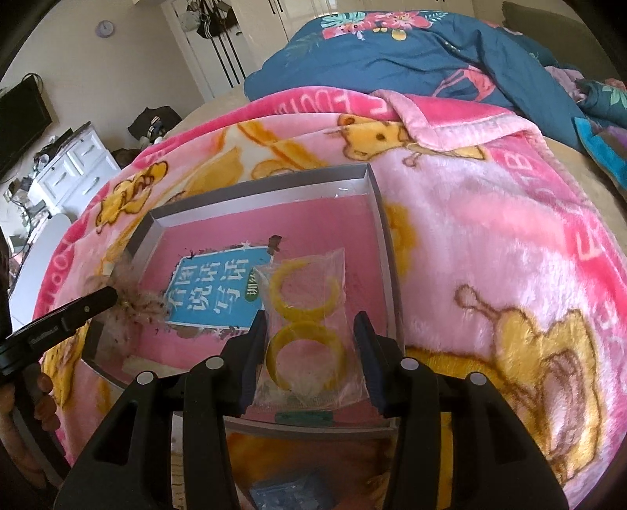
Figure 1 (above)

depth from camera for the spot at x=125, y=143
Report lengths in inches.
57 inches
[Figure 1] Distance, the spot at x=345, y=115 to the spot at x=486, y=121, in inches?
9 inches
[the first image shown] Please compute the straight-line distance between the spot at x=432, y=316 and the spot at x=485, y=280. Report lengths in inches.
2 inches
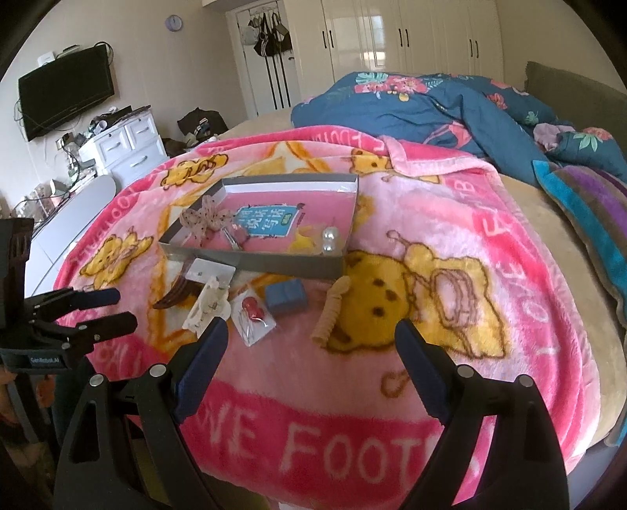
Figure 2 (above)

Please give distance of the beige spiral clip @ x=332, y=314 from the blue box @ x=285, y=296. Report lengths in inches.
2 inches
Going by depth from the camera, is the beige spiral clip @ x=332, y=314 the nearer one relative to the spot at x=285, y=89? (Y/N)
Y
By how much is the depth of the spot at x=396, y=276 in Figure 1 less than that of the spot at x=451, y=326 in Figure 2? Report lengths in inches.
3 inches
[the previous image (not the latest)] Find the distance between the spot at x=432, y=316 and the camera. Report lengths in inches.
6 inches
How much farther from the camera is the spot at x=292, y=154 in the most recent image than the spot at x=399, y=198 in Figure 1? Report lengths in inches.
16 inches
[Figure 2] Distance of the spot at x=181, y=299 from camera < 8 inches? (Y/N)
N
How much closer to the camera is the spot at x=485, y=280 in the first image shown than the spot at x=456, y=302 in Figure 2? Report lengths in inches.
3 inches
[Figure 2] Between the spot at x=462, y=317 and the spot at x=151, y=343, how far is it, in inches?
14 inches
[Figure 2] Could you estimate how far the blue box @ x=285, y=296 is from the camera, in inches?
10 inches
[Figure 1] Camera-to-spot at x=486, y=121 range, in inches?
10 inches
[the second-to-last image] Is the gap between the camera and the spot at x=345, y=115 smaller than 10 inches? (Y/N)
N
